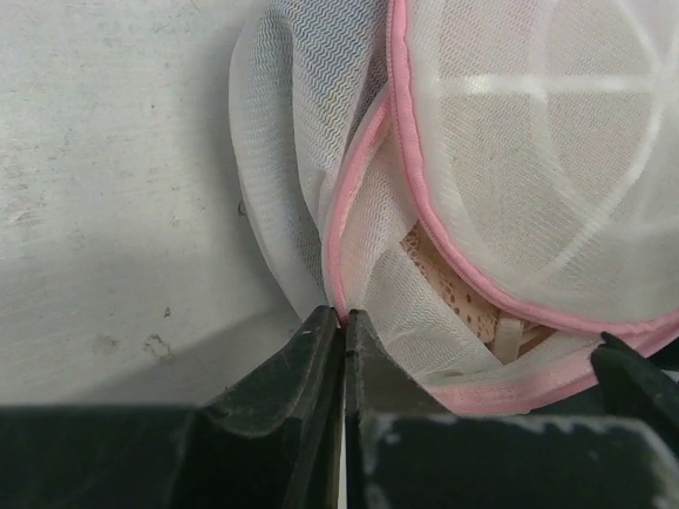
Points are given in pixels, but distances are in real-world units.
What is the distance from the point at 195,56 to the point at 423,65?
8.8 centimetres

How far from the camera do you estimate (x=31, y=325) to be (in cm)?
14.1

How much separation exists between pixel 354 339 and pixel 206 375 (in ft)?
0.267

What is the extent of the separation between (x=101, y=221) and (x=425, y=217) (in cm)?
9.6

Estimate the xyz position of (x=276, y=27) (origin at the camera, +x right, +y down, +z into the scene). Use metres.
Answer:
(-0.017, -0.063, 0.141)

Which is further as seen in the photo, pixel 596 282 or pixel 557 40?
pixel 596 282

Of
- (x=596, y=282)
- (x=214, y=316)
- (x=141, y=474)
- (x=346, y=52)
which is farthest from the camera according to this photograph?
(x=214, y=316)

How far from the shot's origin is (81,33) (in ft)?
0.494

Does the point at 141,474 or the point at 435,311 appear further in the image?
the point at 435,311

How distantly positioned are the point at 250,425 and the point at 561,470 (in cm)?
4.6

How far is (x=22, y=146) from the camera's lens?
0.461 ft

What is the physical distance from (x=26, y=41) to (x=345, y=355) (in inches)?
4.77

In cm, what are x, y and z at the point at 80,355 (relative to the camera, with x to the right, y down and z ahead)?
(-7.5, 2.9, 14.9)

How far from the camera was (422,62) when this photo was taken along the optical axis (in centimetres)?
12.3

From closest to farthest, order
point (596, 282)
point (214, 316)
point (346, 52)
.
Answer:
point (346, 52) → point (596, 282) → point (214, 316)

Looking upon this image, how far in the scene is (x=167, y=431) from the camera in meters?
0.034

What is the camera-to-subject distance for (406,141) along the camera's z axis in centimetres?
12.6

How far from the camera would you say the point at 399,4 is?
122 mm

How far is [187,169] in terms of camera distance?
0.563 feet

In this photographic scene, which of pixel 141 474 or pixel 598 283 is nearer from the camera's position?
pixel 141 474

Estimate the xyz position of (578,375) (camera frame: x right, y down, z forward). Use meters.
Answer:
(0.079, 0.040, 0.162)

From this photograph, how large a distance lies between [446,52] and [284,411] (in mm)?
94

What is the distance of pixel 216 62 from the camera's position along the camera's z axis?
17.9 cm
